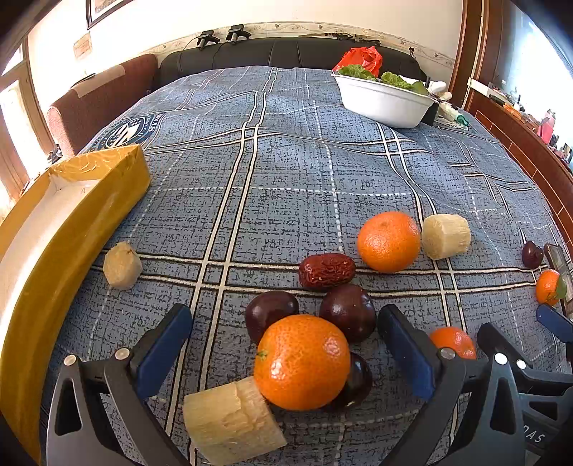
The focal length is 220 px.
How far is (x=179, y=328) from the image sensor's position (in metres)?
0.091

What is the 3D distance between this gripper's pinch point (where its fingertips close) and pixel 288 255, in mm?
27

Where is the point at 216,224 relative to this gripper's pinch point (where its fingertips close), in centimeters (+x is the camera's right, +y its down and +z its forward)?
(-4.8, -4.7, 2.0)

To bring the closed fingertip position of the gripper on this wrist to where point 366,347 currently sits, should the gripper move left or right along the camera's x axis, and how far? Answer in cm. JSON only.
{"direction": "right", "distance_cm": 4.3}

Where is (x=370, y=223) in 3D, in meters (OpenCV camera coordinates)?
(0.048, -0.010, 0.119)

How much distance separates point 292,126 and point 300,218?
0.477ft

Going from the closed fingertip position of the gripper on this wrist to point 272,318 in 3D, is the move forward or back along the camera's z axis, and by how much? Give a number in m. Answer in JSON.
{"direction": "back", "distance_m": 0.039}

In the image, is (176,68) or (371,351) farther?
(176,68)

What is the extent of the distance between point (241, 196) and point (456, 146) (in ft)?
1.016

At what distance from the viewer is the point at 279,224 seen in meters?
0.150

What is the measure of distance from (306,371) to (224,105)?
0.361 metres

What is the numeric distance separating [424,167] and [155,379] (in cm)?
26.8

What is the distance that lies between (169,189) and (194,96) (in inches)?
11.48

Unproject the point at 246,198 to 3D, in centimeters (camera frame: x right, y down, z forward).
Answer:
(-3.0, -3.3, 16.7)

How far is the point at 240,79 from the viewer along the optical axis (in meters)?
0.410

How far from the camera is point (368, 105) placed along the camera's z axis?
21.3cm

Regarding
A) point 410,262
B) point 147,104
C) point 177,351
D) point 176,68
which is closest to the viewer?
point 177,351

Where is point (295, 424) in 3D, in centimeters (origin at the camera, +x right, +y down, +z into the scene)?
(0.5, 8.7, 7.8)

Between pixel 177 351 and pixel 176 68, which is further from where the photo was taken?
pixel 176 68

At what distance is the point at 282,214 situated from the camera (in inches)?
6.13

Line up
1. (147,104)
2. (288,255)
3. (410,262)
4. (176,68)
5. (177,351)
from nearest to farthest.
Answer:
(177,351) < (410,262) < (288,255) < (147,104) < (176,68)

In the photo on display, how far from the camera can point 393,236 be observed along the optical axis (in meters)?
0.108

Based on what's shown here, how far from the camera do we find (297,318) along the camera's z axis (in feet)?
0.236

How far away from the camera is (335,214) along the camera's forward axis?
158 millimetres

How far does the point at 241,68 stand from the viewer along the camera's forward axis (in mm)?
471

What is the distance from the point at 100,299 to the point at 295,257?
0.467 ft
